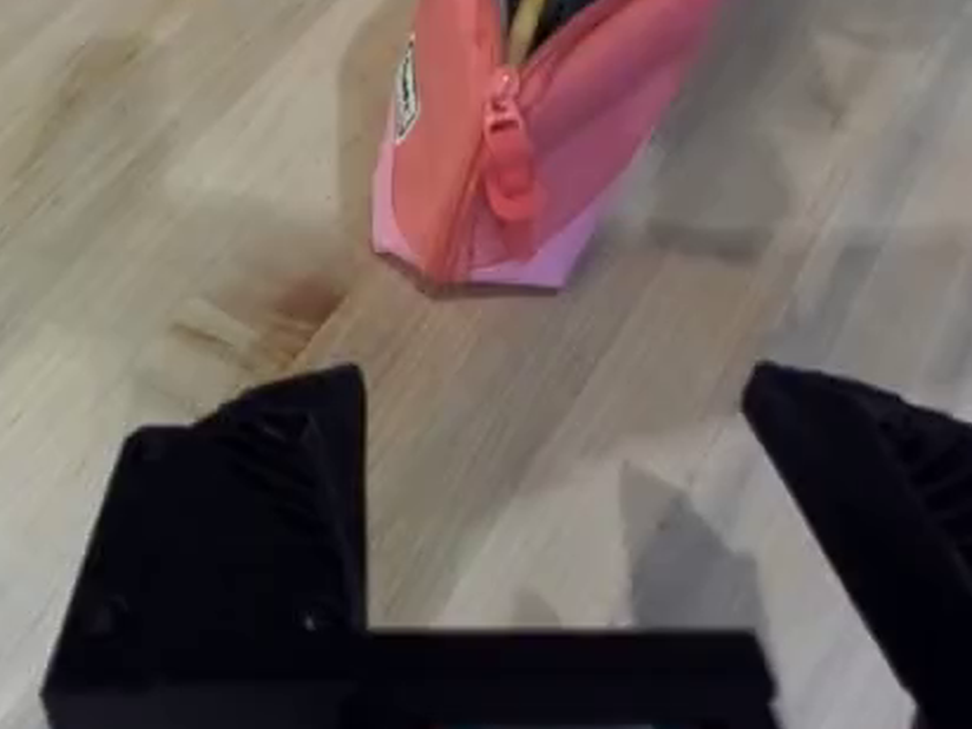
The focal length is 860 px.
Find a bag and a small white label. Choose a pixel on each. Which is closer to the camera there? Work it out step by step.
Bag: pixel (513, 140), depth ≈ 25.9 cm
Small white label: pixel (406, 95), depth ≈ 31.9 cm
Depths: 25.9 < 31.9
Closer: bag
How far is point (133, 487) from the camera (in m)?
0.163
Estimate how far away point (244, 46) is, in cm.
37.5
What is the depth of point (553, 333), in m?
0.322
